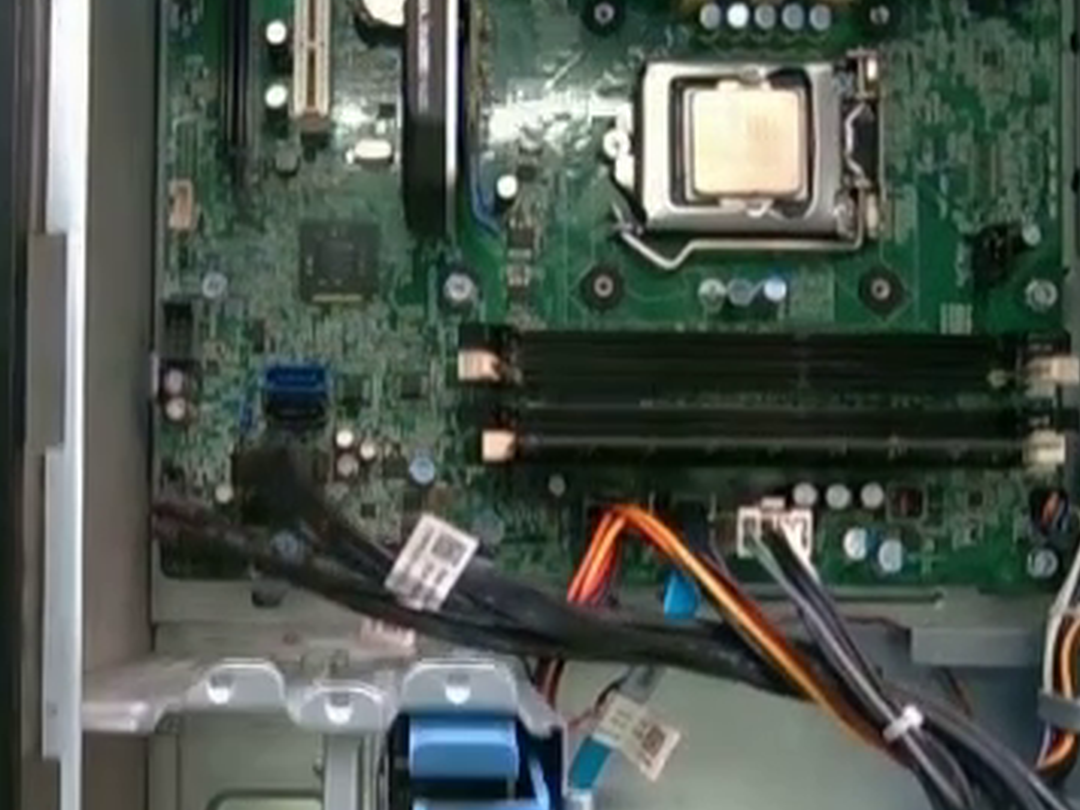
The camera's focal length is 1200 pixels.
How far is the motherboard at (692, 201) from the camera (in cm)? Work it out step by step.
Actual size ≈ 24.4 cm
Edge pixels: (165, 201), (1063, 201)
Apparent size = 1063 - 165 = 898 px
Distance from the camera = focal length × actual size / apparent size = 1200 × 24.4 / 898 = 32.6 cm
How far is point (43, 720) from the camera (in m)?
0.173
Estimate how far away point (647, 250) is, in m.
0.321
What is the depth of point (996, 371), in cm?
31.6
